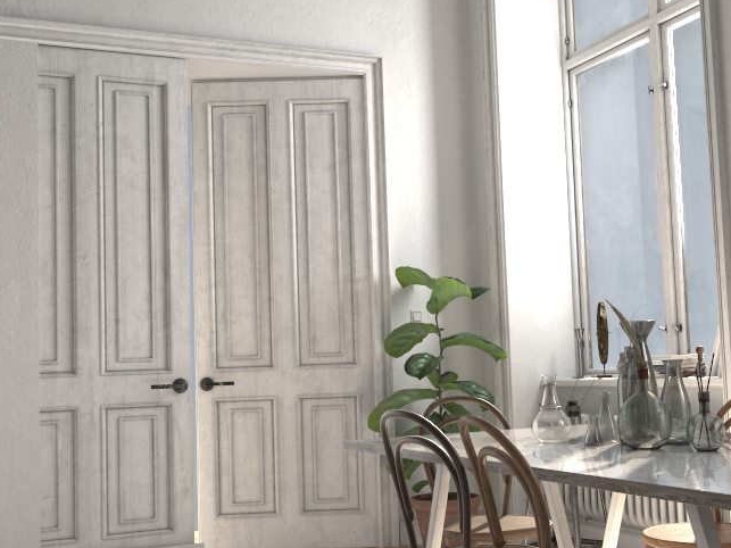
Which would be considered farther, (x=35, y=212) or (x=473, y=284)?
(x=473, y=284)

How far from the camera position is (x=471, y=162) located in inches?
250

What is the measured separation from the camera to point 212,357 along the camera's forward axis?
5.99 meters

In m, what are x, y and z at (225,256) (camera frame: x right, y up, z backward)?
(-0.83, 0.10, -6.06)

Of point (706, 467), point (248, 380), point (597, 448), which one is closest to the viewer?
point (706, 467)

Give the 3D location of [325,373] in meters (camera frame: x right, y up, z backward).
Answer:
(-0.23, -0.59, -5.98)

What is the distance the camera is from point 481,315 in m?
6.23

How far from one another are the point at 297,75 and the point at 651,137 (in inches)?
84.2

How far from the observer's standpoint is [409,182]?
20.3 ft

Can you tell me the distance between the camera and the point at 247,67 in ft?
19.5

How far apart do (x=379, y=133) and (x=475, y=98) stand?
693 mm

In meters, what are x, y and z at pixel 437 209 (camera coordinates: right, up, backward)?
(0.44, 0.40, -6.23)

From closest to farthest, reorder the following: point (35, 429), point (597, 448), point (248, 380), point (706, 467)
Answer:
1. point (706, 467)
2. point (597, 448)
3. point (35, 429)
4. point (248, 380)

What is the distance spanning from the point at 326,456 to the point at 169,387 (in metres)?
1.07

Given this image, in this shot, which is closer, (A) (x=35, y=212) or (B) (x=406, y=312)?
(A) (x=35, y=212)

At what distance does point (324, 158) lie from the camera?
6120mm

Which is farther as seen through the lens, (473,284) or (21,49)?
(473,284)

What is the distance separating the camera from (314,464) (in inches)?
234

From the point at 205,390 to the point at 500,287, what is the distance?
185cm

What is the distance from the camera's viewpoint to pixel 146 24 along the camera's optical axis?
18.6ft

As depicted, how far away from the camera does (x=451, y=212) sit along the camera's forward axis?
6266 millimetres

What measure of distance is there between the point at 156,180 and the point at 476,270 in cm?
202

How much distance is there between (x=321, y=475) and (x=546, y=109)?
2603 mm
